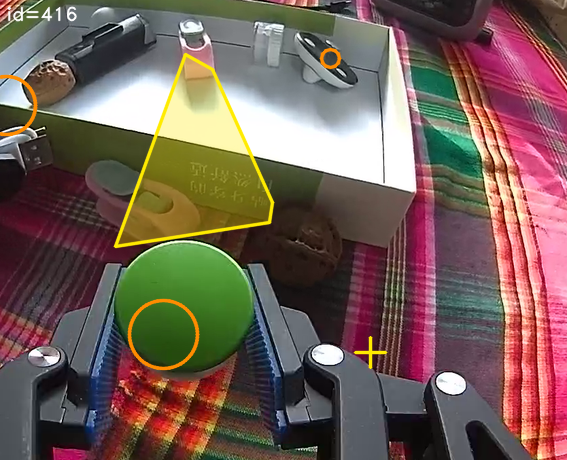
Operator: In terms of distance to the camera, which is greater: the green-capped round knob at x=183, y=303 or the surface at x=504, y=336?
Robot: The surface at x=504, y=336 is farther.
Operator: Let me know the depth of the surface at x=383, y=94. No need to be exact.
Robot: About 24 cm.
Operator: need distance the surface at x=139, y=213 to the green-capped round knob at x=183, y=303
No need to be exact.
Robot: Estimated: 7 cm.
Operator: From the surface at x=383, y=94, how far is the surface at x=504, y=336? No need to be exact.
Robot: Just about 15 cm.
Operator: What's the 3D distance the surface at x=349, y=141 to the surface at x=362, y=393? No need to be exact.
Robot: About 16 cm.
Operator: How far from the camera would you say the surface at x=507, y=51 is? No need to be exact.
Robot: About 34 cm.
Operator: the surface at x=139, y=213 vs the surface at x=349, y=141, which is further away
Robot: The surface at x=349, y=141, I'd say.
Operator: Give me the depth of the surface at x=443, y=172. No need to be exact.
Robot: Roughly 22 cm from the viewpoint.
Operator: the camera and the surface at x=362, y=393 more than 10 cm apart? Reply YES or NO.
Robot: NO
